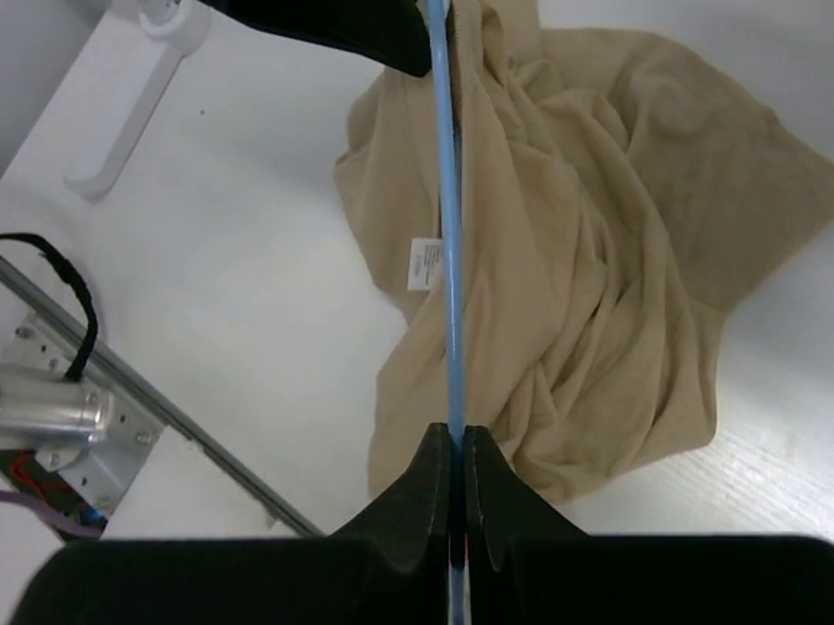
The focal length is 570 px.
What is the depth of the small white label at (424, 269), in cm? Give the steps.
Actual size ~ 3.3 cm
Edges: (423, 290), (427, 238)
Size in pixels = sqrt((427 - 423)**2 + (290 - 238)**2) = 52 px
Depth = focal length * actual size / size in pixels = 570 * 3.3 / 52 = 36.2 cm
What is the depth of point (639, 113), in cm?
37.4
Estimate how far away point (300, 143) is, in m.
0.471
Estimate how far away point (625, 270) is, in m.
0.347
